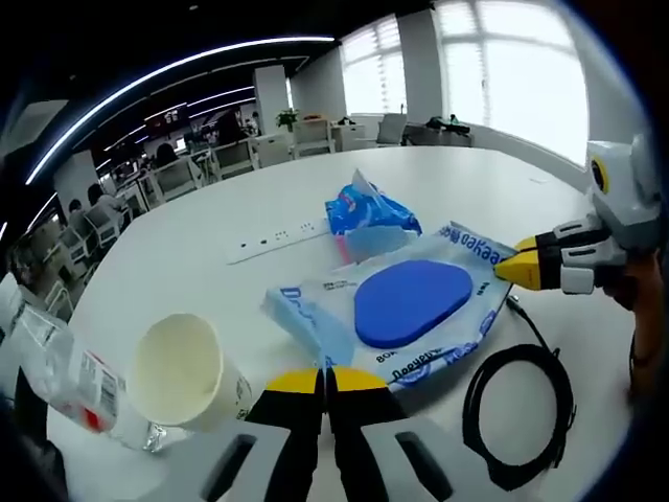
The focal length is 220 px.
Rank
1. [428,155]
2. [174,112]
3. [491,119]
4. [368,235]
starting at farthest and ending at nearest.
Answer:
[174,112]
[491,119]
[428,155]
[368,235]

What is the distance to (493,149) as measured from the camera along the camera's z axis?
1475 millimetres

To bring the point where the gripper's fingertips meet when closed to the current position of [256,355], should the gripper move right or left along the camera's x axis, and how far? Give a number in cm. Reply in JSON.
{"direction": "left", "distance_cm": 6.6}

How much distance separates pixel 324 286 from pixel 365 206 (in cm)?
13.3

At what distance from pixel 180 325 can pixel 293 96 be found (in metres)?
6.783

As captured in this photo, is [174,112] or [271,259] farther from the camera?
[174,112]

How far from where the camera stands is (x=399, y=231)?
252 mm

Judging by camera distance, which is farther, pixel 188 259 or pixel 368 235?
pixel 188 259

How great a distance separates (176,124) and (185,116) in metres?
0.196

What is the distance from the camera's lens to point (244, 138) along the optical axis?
7.098 feet

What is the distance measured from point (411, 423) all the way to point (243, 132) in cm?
283.6

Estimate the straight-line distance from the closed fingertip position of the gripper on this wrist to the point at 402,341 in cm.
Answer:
5.3

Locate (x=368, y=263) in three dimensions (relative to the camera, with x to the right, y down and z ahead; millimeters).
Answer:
(36, -2, 210)

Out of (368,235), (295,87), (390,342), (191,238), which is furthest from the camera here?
(295,87)

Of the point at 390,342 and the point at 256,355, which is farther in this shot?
the point at 256,355

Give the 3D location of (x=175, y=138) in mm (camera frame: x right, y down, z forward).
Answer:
(-2409, -1958, 2349)

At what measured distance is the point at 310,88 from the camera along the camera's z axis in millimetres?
4355

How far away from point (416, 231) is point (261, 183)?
20.32 inches

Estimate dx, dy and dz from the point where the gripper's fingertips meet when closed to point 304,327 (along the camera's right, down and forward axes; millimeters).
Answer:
(-15, -9, 19)

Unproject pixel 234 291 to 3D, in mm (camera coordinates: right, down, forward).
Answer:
(-119, 32, 254)

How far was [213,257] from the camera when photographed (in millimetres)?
318

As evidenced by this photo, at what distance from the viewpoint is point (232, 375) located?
10.0 cm

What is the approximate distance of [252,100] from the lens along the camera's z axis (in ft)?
13.842

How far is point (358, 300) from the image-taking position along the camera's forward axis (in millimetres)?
171

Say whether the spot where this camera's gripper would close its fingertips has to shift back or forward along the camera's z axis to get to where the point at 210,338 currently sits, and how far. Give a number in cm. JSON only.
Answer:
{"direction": "back", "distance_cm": 1.9}

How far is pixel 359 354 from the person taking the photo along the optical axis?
0.447ft

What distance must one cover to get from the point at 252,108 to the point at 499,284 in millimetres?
6194
